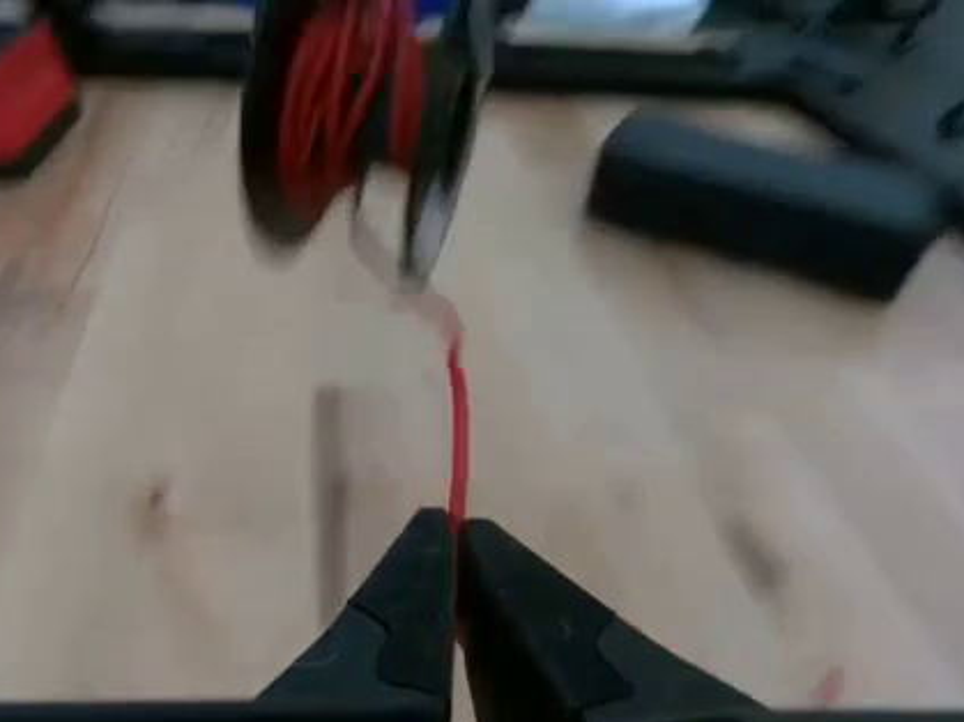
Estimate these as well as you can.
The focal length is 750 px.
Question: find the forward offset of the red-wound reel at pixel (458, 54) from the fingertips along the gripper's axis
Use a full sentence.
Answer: The forward distance from the fingertips along the gripper's pointing direction to the red-wound reel at pixel (458, 54) is 2.8 inches.

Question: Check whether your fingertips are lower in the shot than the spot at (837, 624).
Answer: No.

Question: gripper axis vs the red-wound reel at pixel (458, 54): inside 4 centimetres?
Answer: No

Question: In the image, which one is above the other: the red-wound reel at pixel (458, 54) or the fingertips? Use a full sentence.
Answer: The red-wound reel at pixel (458, 54) appears above the fingertips in the image.

